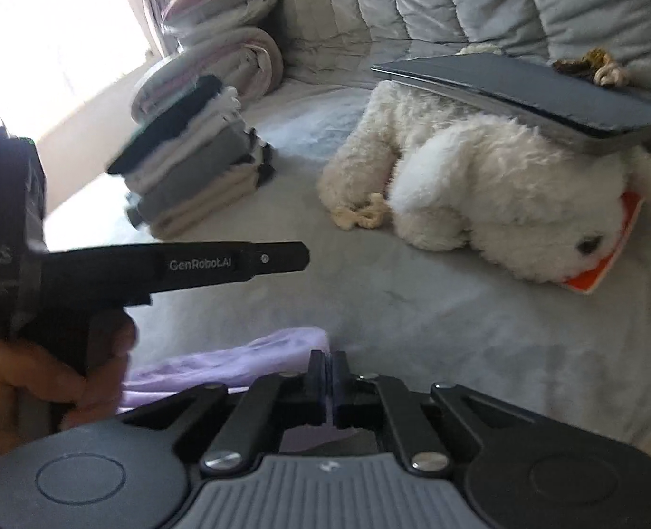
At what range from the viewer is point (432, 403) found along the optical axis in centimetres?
8.3

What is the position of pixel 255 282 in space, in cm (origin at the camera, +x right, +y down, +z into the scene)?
(-6.1, 1.6, 30.8)

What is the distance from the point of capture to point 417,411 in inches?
2.99

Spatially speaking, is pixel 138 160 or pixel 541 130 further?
pixel 138 160

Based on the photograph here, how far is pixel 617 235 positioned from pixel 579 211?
0.158 ft

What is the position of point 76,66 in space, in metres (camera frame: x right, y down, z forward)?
(-1.891, -1.524, 1.866)

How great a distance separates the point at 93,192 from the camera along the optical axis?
1190mm

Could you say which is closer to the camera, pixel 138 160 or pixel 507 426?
pixel 507 426

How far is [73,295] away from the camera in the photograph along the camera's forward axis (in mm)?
108

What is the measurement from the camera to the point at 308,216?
1.175 ft

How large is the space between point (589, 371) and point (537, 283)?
7.0cm

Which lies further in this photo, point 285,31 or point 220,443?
point 285,31

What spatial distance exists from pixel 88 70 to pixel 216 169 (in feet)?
8.571

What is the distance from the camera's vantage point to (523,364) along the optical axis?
0.160 meters

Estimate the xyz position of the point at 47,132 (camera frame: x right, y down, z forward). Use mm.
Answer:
(-2104, -1016, 1912)

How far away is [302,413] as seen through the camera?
9.0 centimetres

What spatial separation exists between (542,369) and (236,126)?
0.432 meters

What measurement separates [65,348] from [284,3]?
3.869 feet

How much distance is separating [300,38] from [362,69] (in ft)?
1.553

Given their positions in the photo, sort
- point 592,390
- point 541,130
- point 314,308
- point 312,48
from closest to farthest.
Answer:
point 592,390, point 541,130, point 314,308, point 312,48

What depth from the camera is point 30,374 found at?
0.107 metres

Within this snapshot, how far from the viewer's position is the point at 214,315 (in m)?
0.296

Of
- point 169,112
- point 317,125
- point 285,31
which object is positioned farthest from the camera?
point 285,31
